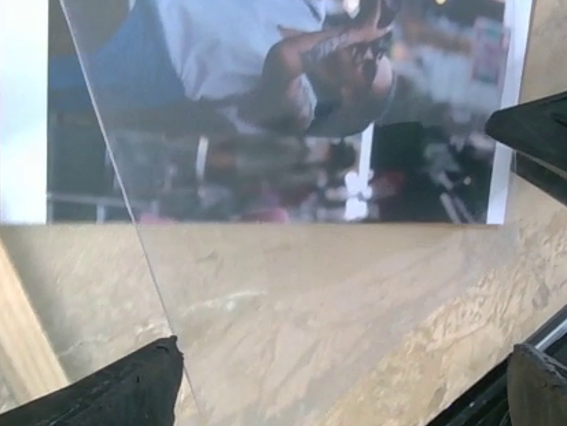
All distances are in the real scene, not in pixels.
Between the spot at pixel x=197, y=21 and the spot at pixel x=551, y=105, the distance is 17.8cm.
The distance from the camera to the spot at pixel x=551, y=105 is 29.2cm.
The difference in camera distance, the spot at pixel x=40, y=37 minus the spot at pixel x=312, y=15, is -5.3cm.
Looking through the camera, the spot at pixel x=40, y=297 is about 26.0cm away.
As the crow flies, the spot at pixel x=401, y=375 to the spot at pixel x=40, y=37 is 27.6cm.
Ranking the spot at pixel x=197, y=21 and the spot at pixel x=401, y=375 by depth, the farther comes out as the spot at pixel x=401, y=375.
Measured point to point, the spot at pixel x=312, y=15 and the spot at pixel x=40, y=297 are 17.8cm apart.
